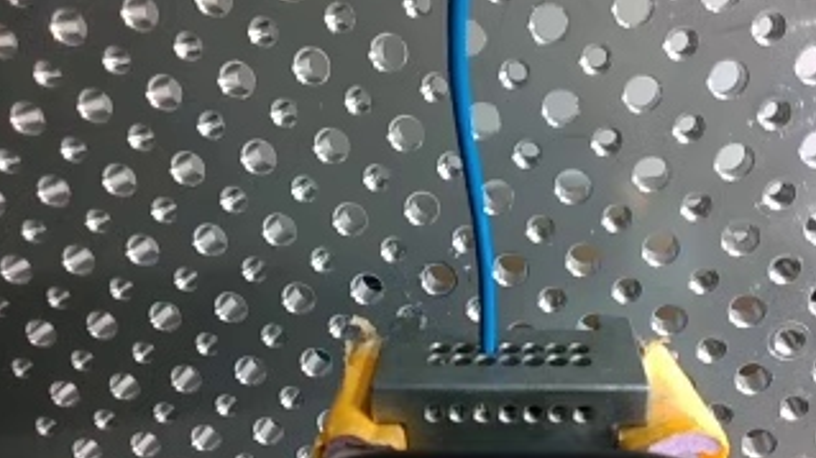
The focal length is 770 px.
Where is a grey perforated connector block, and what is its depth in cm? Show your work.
Position in the image: (541, 397)
Opposite edges: (374, 393), (645, 383)
Size in pixels = sqrt((645 - 374)^2 + (393 - 383)^2) = 271 px
Physical size ≈ 4.0 cm
Depth = focal length * physical size / size in pixels = 770 * 4.0 / 271 = 11.4 cm
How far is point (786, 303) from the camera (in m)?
0.202
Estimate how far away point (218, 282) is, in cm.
21.6
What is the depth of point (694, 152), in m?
0.191
